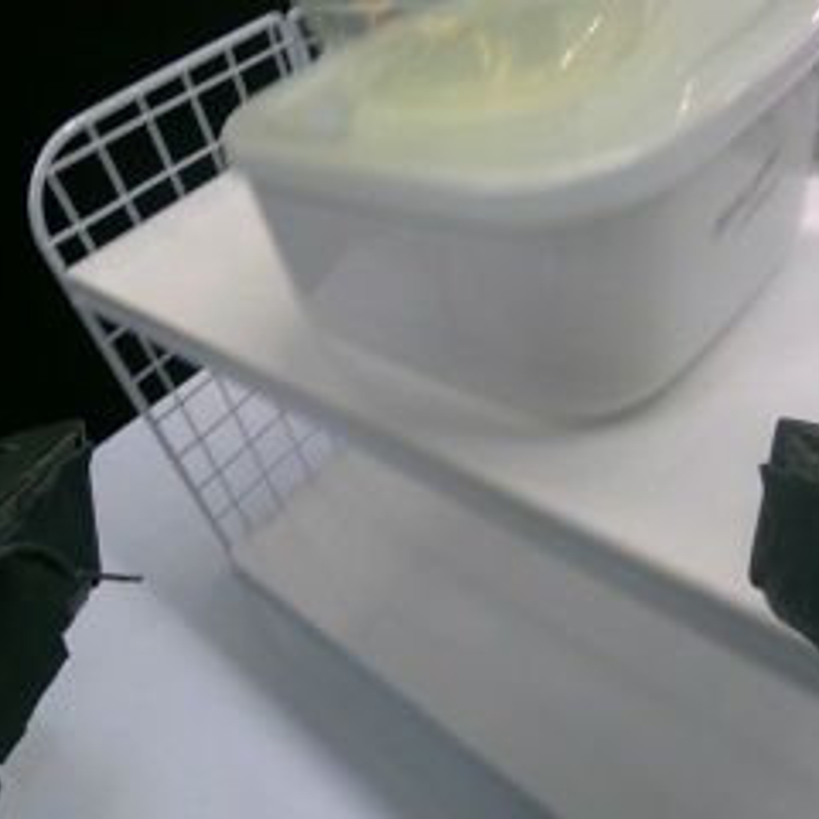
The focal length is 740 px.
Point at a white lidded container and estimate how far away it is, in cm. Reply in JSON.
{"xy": [544, 220], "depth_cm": 12.8}
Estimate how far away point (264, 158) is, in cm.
17.3
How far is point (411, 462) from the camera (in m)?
0.182
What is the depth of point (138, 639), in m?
0.416
